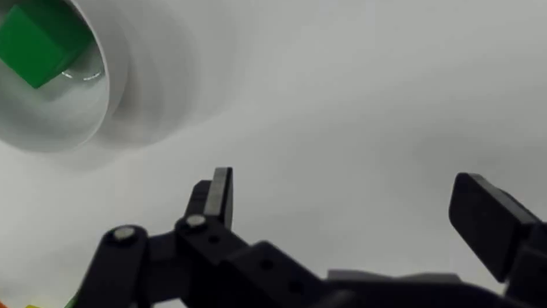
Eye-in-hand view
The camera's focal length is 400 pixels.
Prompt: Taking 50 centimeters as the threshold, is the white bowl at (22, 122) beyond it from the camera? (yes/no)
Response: No

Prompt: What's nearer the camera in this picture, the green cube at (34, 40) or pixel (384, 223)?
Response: green cube at (34, 40)

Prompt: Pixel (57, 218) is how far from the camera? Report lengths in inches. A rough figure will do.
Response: 19

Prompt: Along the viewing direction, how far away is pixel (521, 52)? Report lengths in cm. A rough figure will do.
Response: 31

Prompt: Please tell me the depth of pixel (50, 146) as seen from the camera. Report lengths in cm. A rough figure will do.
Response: 34

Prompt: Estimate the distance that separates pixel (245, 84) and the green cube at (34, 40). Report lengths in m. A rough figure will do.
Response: 0.18

